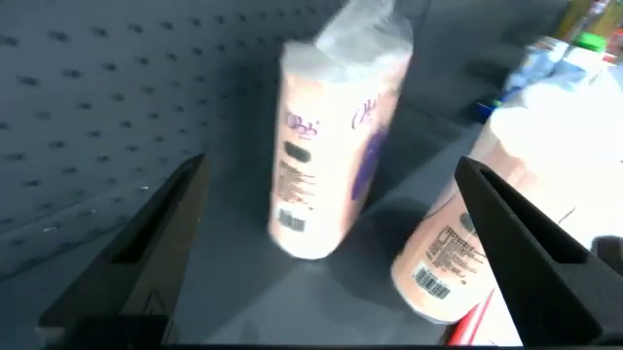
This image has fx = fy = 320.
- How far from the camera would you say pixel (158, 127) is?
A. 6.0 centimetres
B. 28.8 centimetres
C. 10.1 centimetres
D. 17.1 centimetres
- B
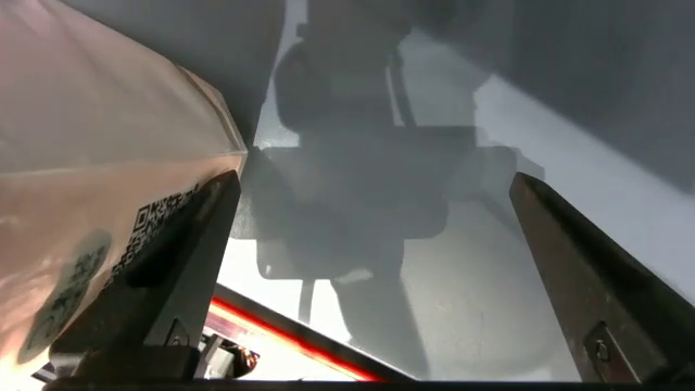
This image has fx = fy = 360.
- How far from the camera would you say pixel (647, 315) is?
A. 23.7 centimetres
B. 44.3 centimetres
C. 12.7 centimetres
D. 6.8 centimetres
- D
